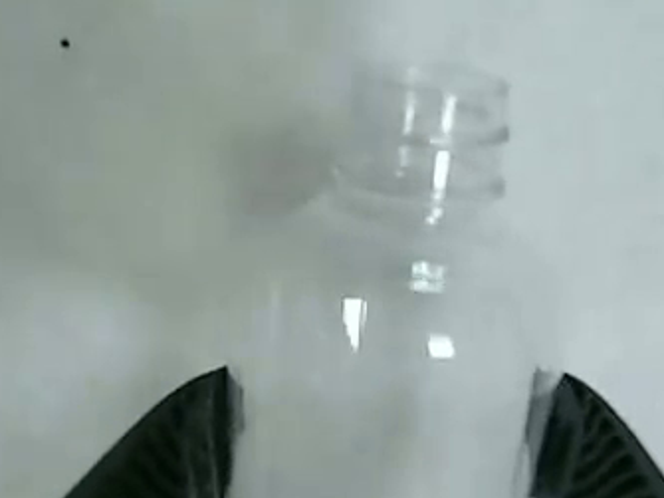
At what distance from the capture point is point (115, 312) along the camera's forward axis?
5.83 inches

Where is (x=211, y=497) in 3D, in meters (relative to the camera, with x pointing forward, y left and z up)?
(0.117, 0.016, -0.033)

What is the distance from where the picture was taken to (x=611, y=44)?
13.2 cm

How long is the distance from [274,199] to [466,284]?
0.108 ft

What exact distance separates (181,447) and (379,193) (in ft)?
0.159

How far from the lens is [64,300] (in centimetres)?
14.8

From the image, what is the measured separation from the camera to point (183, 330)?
5.85 inches

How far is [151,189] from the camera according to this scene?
14.2 cm

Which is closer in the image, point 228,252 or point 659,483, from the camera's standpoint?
point 659,483

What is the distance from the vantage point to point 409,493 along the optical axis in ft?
0.470

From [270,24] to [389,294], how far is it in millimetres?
43

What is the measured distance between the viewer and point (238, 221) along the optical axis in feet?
0.467

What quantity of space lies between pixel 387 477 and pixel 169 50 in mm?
74

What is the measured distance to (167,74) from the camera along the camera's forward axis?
5.37 inches

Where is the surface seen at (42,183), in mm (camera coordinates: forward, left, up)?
(142, 44, 10)

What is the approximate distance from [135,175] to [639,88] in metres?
0.078

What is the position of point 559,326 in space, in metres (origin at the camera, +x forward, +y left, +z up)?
(0.144, -0.037, -0.013)

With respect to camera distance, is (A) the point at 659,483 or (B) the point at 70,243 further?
(B) the point at 70,243

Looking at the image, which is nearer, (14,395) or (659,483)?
(659,483)

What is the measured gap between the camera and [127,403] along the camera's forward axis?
0.501 feet

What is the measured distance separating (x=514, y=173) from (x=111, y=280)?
6.6 centimetres
